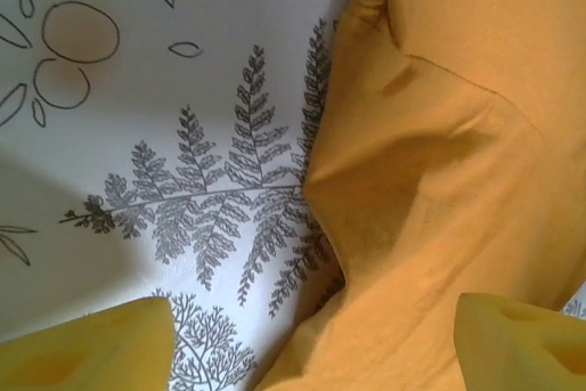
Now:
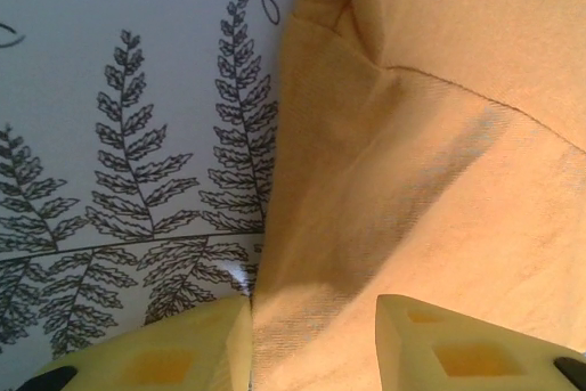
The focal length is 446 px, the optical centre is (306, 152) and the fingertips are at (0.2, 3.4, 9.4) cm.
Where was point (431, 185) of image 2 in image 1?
[433, 156]
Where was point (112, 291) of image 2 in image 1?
[234, 224]
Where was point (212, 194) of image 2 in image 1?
[299, 156]
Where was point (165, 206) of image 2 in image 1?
[270, 163]
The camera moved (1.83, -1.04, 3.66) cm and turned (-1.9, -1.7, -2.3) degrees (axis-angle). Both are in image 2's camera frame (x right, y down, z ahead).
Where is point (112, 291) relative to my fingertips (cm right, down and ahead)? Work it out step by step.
Match in image 1: (234, 224)
Lens distortion: small
Corrected for the turn = (234, 224) rotated by (1.9, 1.7, 2.3) degrees = (245, 206)
Parallax in x = 245 - 112 = 133 px
Pixels from centre = 245 - 306 = -61 px
Depth = (focal length * move right - pixels from centre * move ahead) / parallax = (446 * 1.83 - (-61) * 3.66) / 133 = (816.18 - (-223.26)) / 133 = 1039.44 / 133 = 7.8 cm
Right of the camera = (x - centre x) * depth / focal length = (112 - 306) * 7.8 / 446 = -3.4 cm
Down from the camera = (y - centre y) * depth / focal length = (291 - 152) * 7.8 / 446 = 2.4 cm
From the fingertips = (right, down, depth) - fingertips = (-3.4, 2.4, 7.8) - (0.2, 3.4, 9.4) = (-3.6, -1.0, -1.6) cm
Would the fingertips close on that exact spot? maybe
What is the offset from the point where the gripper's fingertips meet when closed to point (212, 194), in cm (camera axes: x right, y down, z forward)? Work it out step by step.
Match in image 1: (299, 156)
Lens distortion: small
Corrected for the turn = (299, 156) rotated by (1.9, 1.7, 2.3) degrees = (312, 141)
Parallax in x = 312 - 212 = 100 px
Pixels from centre = 312 - 306 = 6 px
Depth = (focal length * move right - pixels from centre * move ahead) / parallax = (446 * 1.83 - 6 * 3.66) / 100 = (816.18 - 21.96) / 100 = 794.22 / 100 = 7.9 cm
Right of the camera = (x - centre x) * depth / focal length = (212 - 306) * 7.9 / 446 = -1.7 cm
Down from the camera = (y - centre y) * depth / focal length = (194 - 152) * 7.9 / 446 = 0.7 cm
From the fingertips = (right, down, depth) - fingertips = (-1.7, 0.7, 7.9) - (0.2, 3.4, 9.4) = (-1.9, -2.7, -1.5) cm
Would the fingertips close on that exact spot? no
